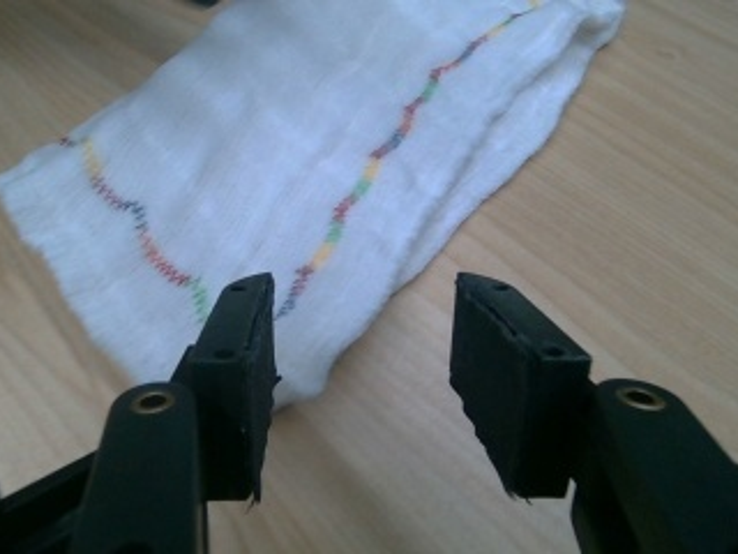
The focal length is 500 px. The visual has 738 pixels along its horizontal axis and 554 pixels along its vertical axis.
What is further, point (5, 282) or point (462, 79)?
point (462, 79)

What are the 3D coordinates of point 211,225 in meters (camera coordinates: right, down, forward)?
(-0.054, -0.018, 0.167)

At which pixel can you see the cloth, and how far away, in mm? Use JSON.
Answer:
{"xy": [296, 151], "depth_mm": 188}

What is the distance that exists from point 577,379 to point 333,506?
8.6 cm

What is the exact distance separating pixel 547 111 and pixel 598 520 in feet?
0.653

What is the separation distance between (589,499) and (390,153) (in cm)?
15.1

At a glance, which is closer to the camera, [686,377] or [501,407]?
[501,407]

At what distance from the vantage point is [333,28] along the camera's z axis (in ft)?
0.753

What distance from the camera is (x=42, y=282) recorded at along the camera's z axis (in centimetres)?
14.9

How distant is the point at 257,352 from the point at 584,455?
1.93 inches

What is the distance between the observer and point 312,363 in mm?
149

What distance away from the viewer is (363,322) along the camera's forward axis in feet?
0.518

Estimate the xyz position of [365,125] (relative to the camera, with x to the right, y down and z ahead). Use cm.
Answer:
(-0.2, -6.1, 20.3)

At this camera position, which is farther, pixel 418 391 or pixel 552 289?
pixel 552 289

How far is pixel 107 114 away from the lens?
0.188 metres

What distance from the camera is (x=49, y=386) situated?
0.439 feet

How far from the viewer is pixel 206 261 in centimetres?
16.0

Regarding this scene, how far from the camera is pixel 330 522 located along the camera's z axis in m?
0.131
